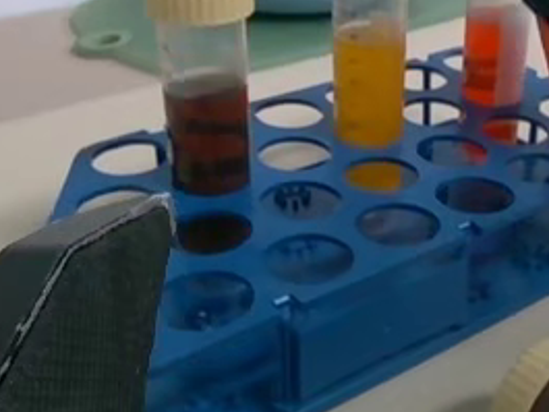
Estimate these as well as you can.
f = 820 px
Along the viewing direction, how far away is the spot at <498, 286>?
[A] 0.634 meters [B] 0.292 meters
[B] 0.292 meters

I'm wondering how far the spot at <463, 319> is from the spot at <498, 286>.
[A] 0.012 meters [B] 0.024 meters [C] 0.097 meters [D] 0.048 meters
[B] 0.024 meters

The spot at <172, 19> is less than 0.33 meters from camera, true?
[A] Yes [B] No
[A] Yes

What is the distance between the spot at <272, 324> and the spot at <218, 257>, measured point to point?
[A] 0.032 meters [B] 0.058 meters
[A] 0.032 meters

